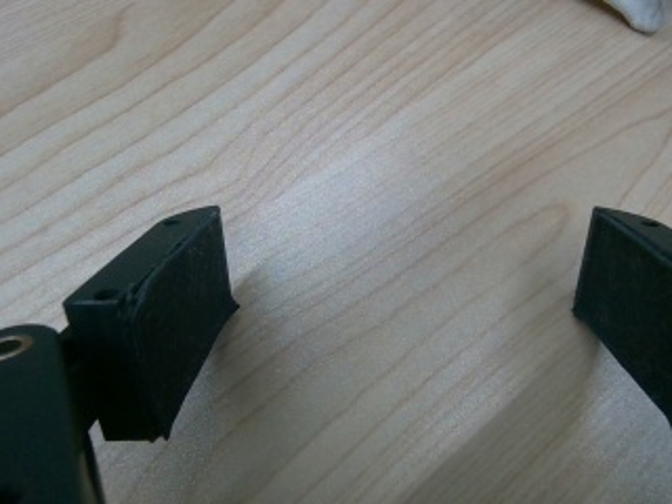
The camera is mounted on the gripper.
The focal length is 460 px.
Q: Which one is more distant from the lens: pixel (295, 259) or pixel (152, 22)? Return JSON.
A: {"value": "pixel (152, 22)"}
Q: Need depth of pixel (80, 223) from the camera. [meters] Roughly is fine. Return JSON.
A: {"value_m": 0.11}
Q: Estimate how far from the lens pixel (358, 162) is. [meters] Roughly is fine. Return JSON.
A: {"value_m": 0.12}
Q: If you stretched a string from pixel (152, 22) straight to pixel (366, 80), how long would it be? [meters] Roughly is fine. Return JSON.
A: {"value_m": 0.07}
Q: Say the depth of pixel (366, 80). [meters] Roughly is fine. Return JSON.
A: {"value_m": 0.13}
